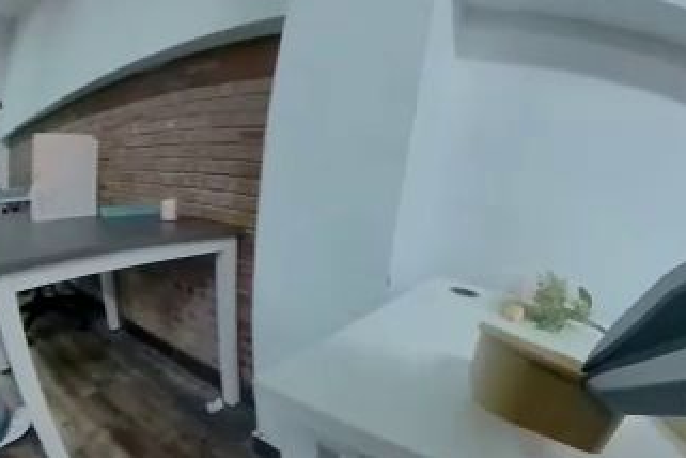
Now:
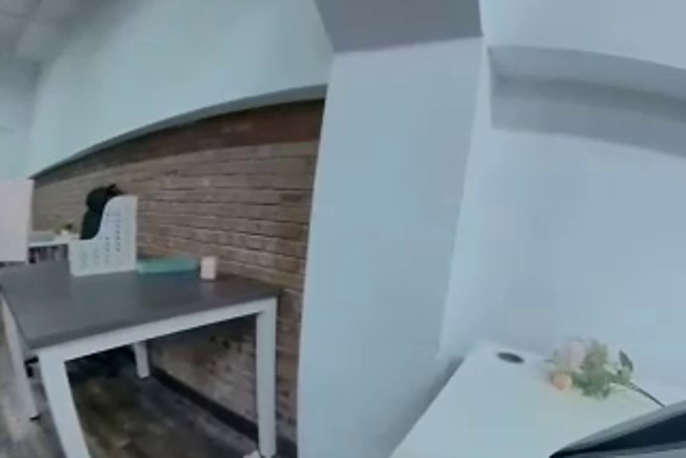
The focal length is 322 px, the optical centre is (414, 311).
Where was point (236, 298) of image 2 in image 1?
[194, 236]
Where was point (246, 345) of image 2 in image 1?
[209, 290]
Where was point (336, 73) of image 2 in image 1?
[294, 4]
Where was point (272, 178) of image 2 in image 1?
[233, 116]
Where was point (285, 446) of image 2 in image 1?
[247, 392]
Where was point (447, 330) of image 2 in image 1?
[397, 262]
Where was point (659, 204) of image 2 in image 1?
[627, 139]
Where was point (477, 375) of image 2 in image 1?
[419, 300]
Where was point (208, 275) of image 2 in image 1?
[169, 215]
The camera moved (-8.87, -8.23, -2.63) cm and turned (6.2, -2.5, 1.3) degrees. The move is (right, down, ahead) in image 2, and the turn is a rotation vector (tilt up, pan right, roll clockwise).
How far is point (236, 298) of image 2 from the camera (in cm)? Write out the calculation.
Match in image 1: (194, 236)
Lens distortion: too large to triangulate
Depth by eye ≈ 98.2 cm
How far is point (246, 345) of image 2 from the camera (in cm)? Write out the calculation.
Match in image 1: (209, 290)
Lens distortion: too large to triangulate
Depth by eye ≈ 129.7 cm
